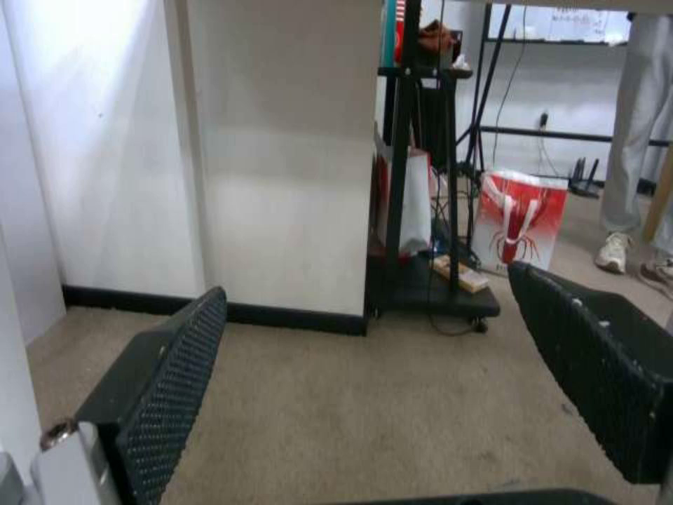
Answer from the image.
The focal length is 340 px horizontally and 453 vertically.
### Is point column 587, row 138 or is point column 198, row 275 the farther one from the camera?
point column 587, row 138

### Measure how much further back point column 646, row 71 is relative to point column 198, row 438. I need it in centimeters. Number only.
61

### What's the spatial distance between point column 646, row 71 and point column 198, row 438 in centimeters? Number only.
179

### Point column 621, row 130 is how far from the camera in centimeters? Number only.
141

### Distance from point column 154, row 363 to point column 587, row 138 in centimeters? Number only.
317

